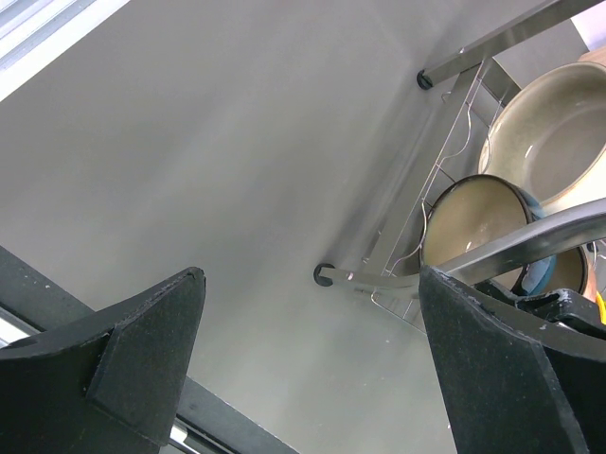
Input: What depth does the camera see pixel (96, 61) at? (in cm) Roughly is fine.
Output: Around 29 centimetres.
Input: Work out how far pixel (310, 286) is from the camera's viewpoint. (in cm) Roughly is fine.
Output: Close to 37 centimetres.
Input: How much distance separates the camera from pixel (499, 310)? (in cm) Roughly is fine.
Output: It's about 10 centimetres away.
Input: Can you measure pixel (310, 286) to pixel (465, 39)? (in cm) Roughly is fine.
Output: 36 centimetres
